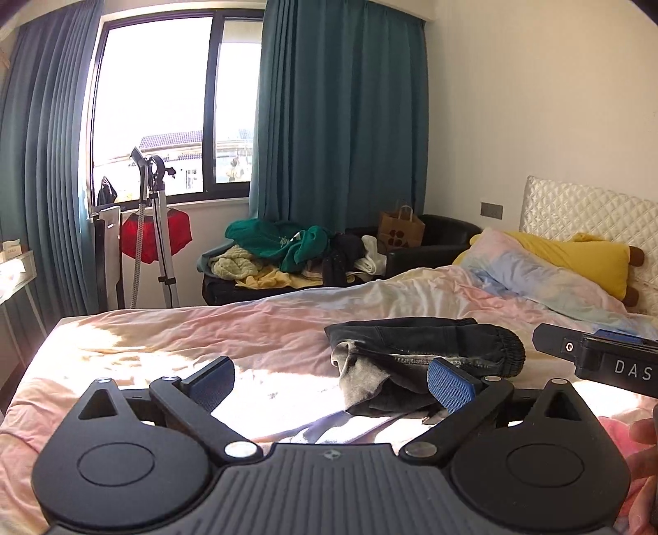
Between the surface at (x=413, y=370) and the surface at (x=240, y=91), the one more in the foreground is the surface at (x=413, y=370).
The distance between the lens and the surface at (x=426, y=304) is 0.88 meters.
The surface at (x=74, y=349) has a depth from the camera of 0.53 meters.
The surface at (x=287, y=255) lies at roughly 1.61 meters from the camera.
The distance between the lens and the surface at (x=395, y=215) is 1.97 meters.
